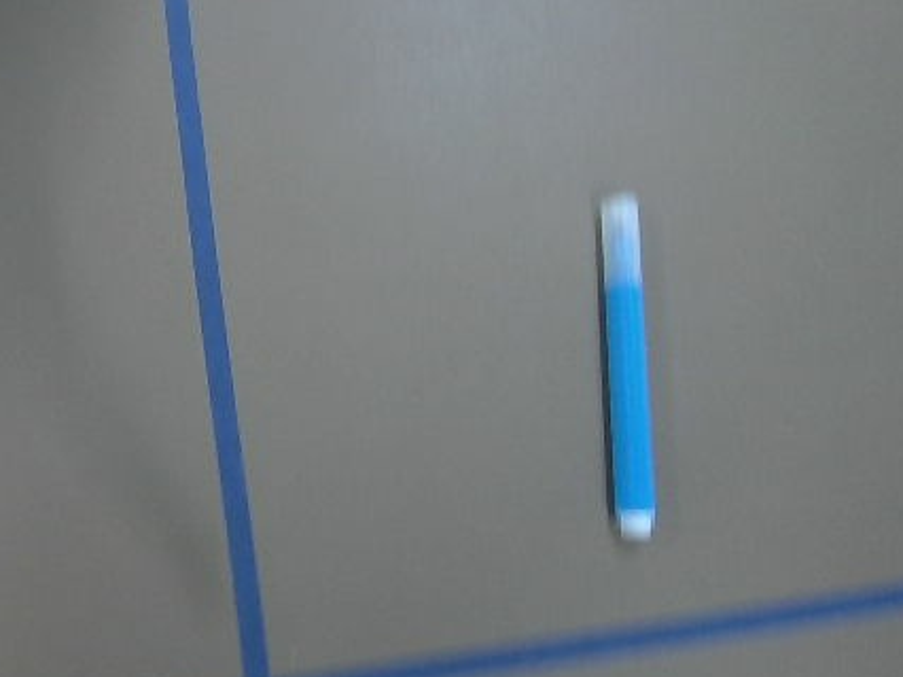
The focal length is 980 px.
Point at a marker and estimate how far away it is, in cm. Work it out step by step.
Location: (620, 215)
Endpoints: (619, 194), (636, 539)
Size in pixels = sqrt((636 - 619)^2 + (539 - 194)^2) = 345 px
True size: about 14.7 cm
Depth = focal length * true size / size in pixels = 980 * 14.7 / 345 = 41.8 cm
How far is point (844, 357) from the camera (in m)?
0.42
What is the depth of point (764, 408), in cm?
41.6
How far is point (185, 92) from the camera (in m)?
0.42
